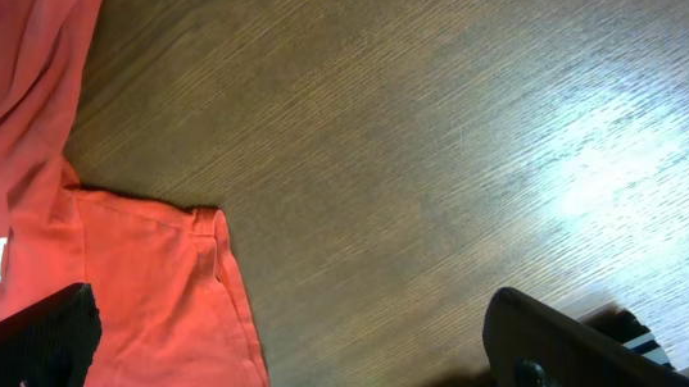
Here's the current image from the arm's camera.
1. What's the sideways correction so the jaws line up with the cloth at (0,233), in centimetres? A rough figure will do. Answer in a sentence.
The lateral offset of the cloth from the gripper fingertips is 20 centimeters left.
2. Still short of the cloth after the jaws advance 12 centimeters straight ahead?
Yes.
